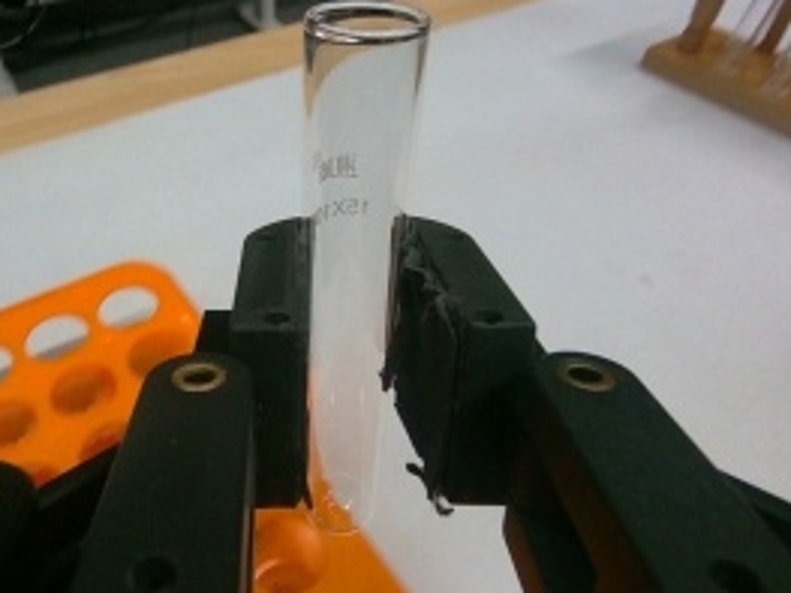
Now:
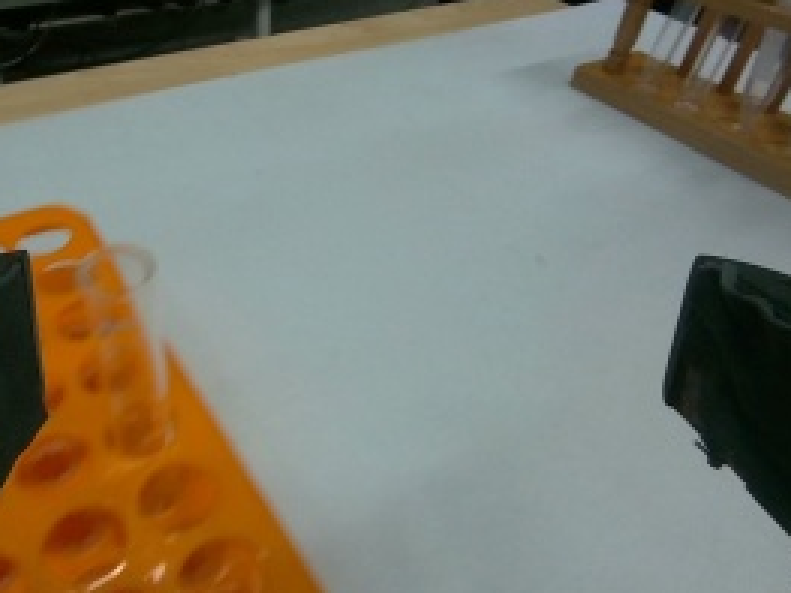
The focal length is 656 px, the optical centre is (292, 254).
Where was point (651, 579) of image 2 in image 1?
out of view
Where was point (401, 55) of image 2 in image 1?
[453, 41]
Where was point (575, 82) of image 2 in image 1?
[646, 64]
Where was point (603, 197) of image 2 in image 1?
[698, 200]
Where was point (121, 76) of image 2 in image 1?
[154, 76]
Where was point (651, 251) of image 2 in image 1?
[762, 263]
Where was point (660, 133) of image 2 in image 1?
[746, 121]
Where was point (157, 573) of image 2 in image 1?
out of view
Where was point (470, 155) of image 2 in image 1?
[547, 156]
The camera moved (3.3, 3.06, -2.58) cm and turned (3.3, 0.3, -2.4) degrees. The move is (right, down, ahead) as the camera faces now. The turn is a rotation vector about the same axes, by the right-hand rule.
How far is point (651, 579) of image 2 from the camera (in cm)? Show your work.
In image 1: out of view, so can't triangulate
Depth by eye ≈ 19.1 cm
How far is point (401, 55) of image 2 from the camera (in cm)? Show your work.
In image 1: (453, 41)
Lens distortion: small
Corrected for the turn = (453, 41) rotated by (-3.3, -0.3, 2.4) degrees = (455, 89)
Parallax in x = 455 − 401 = 54 px
Pixels from centre = 455 − 292 = 163 px
Depth = (focal length × move right − pixels from centre × move ahead) ÷ parallax = (656 × 3.3 − 163 × (-2.58)) ÷ 54 = (2164.8 − (-420.54)) ÷ 54 = 2585.34 ÷ 54 = 47.9 cm
